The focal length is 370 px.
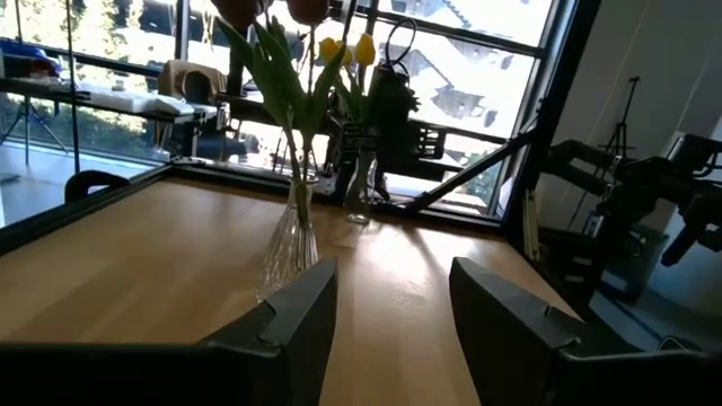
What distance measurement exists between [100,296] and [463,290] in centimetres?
38.6

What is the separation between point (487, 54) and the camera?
11.321ft

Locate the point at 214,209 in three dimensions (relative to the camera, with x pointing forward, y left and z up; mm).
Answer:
(621, 255, -5)

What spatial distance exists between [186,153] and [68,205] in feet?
6.111

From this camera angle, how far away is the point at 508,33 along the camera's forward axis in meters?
3.339

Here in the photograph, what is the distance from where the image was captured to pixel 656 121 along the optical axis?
3.195 m

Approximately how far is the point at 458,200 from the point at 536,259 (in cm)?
22.6

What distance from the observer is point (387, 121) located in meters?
0.610

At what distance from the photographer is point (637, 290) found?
9.264 ft

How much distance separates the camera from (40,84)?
1.848 metres

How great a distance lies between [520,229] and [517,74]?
10.771ft

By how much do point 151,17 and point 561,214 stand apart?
13.365 feet

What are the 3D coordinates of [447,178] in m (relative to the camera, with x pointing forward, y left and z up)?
(0.782, -0.177, 0.059)

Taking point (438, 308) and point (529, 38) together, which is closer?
point (438, 308)

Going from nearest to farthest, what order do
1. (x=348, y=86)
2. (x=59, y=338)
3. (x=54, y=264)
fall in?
(x=59, y=338) < (x=54, y=264) < (x=348, y=86)

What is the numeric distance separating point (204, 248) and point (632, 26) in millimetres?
3905

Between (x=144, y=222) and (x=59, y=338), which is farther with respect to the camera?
(x=144, y=222)

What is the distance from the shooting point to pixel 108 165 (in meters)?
3.131

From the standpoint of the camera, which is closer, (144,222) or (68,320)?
(68,320)

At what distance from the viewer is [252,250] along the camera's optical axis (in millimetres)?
510

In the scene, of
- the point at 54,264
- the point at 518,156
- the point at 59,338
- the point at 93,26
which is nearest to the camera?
the point at 59,338

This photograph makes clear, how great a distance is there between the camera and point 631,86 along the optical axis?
3.176 m

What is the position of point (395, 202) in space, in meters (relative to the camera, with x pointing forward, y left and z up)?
(0.788, -0.067, 0.009)
